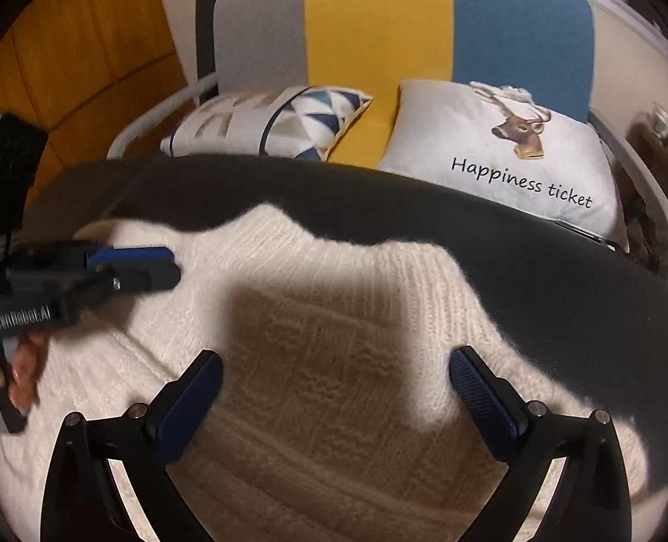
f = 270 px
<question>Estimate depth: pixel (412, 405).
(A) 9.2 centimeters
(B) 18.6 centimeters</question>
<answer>A</answer>
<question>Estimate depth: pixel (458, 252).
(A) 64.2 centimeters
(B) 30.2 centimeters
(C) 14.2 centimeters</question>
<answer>C</answer>
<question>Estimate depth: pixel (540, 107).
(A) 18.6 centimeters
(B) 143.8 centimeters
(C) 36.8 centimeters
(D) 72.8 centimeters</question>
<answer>C</answer>
